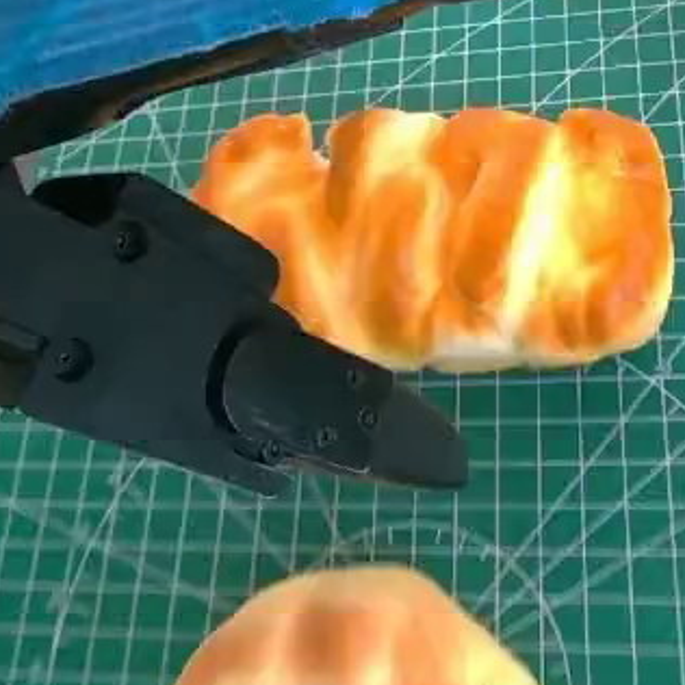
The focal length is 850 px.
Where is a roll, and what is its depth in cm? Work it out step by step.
Pixel: (460, 235)
Edges: (433, 113), (433, 369)
Span in the image = 369 - 113 = 256 px
Physical span: about 5.3 cm
Distance = focal length * physical span / span in the image = 850 * 5.3 / 256 = 17.6 cm
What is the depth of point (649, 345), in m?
0.205
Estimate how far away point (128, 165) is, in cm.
25.7
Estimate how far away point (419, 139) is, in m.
0.176
